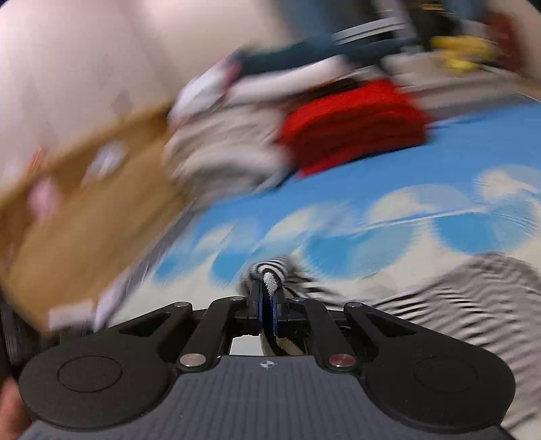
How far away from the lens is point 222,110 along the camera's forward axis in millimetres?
1020

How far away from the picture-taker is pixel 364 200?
67.5cm

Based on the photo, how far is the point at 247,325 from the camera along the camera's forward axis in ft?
0.303

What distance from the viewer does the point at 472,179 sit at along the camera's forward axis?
0.497m

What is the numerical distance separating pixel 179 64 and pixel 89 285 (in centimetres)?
144.5

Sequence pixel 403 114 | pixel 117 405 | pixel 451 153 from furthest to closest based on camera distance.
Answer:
pixel 403 114 > pixel 451 153 > pixel 117 405

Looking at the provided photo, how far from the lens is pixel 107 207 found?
3.111 feet

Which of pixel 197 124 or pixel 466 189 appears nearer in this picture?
pixel 466 189

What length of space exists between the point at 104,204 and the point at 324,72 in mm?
1061

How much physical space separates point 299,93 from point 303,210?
0.492 metres

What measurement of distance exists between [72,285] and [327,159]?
1.132 metres

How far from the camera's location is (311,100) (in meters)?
0.912

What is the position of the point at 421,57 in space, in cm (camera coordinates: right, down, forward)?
(119.2, -132.7, 136.8)

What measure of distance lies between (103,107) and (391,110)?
1.464 meters

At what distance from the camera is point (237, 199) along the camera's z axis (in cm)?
113.6

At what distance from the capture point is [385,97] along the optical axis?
2.467 feet

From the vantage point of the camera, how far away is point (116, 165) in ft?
3.280

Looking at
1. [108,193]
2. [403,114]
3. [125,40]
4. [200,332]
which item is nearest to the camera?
[200,332]

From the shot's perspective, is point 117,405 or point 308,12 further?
point 308,12

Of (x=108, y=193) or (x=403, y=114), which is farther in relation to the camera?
(x=108, y=193)

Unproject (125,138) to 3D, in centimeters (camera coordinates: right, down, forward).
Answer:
(-71.3, -44.1, 106.5)

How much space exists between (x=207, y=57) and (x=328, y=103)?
3.210 ft

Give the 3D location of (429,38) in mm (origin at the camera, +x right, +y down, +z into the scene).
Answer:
(1314, -1550, 1312)
